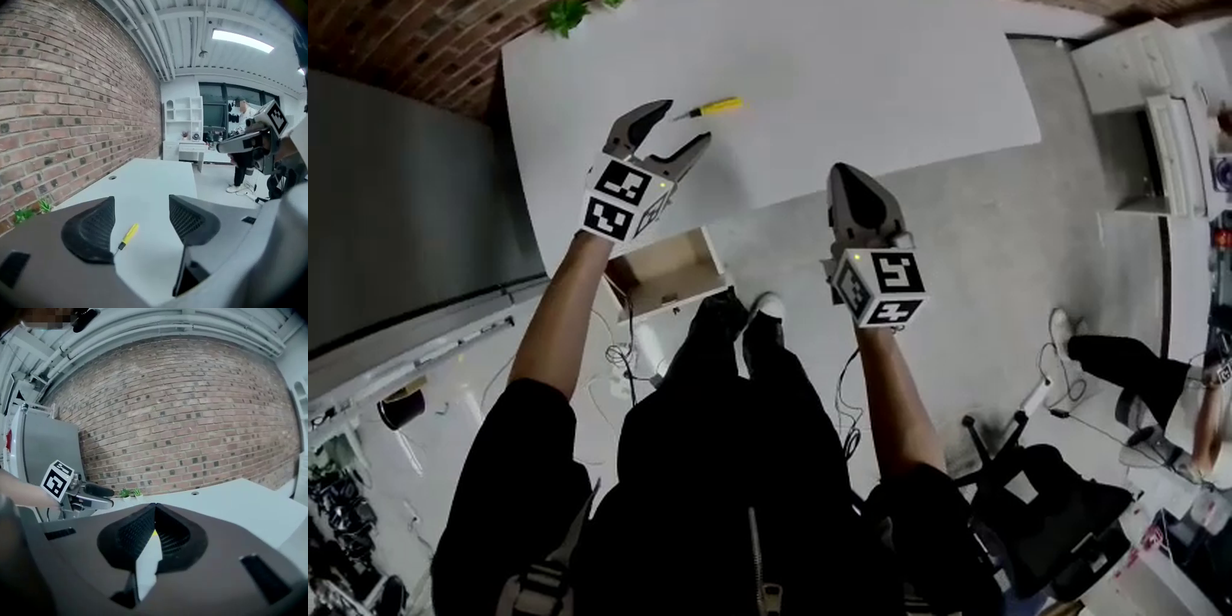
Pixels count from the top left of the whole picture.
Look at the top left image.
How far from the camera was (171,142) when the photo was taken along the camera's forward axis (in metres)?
2.12

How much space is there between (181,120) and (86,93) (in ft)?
7.25

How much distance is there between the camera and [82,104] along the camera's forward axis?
378 mm

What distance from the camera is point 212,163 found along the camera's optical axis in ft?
8.64

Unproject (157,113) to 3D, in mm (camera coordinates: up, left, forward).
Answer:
(989, -110, 2078)

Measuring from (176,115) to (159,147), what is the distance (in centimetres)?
96.0

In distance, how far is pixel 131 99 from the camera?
91.4 cm

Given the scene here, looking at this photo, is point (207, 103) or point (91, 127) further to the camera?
point (207, 103)

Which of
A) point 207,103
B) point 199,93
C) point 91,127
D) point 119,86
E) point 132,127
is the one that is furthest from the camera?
point 207,103

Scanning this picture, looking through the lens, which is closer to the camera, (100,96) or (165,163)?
(100,96)

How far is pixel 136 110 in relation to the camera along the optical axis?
40.48 inches

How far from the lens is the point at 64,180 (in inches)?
12.20

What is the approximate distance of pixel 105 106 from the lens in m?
0.55

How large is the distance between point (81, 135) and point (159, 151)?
6.645ft

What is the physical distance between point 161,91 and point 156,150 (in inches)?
69.32

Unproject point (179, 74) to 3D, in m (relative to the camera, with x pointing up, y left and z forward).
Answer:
(2.224, -0.772, 2.060)

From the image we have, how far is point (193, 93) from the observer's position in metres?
2.18

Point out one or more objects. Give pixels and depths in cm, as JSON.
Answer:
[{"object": "screwdriver", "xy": [127, 236], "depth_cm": 20.9}]
